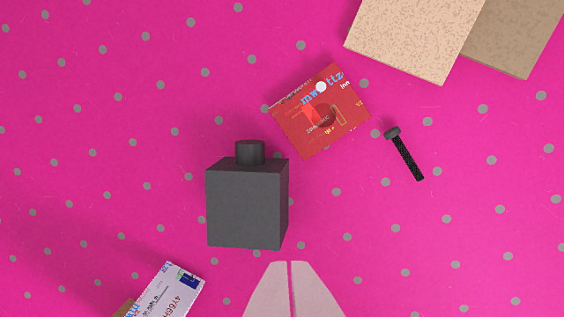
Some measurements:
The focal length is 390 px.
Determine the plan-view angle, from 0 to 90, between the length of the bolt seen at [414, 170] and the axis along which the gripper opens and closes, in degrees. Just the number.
57

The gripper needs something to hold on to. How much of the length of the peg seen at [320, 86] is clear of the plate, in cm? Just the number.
1.3

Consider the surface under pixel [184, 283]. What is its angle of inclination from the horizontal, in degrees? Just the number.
72

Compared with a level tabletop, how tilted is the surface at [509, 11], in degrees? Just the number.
0

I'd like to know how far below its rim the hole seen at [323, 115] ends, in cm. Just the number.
0.8

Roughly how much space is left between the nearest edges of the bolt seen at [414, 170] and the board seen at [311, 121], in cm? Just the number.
1.9

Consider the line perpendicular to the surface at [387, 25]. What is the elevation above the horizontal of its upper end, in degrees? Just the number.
80

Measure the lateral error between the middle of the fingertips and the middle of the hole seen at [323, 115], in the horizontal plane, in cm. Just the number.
0.7

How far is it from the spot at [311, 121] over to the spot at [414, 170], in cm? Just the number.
10.1

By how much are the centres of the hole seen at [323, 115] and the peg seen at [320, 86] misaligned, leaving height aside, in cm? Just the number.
2.6

